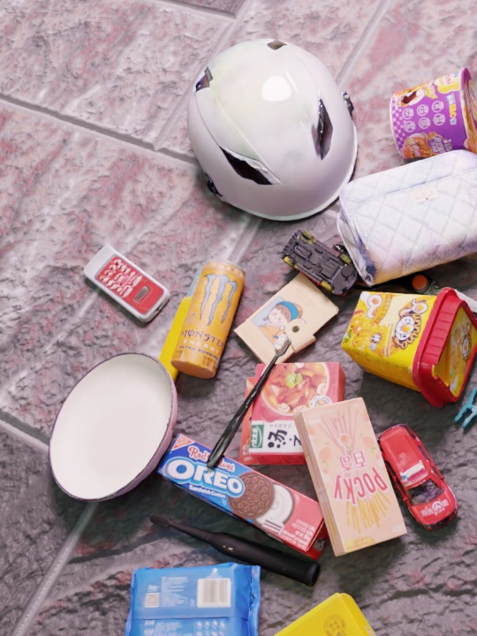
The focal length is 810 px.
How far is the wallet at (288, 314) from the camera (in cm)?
101.5
